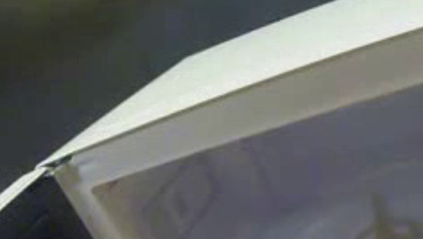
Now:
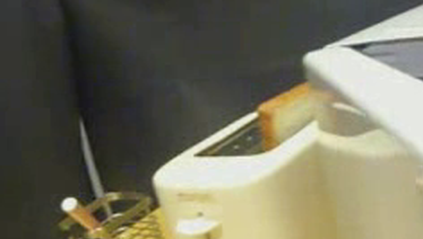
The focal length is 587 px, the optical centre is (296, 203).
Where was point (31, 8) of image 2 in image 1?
out of view
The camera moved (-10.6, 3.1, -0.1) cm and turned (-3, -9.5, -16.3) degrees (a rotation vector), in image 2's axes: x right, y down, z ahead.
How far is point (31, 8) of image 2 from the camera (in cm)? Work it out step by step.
Match in image 1: out of view, so can't triangulate
Depth by eye ~ 92.3 cm
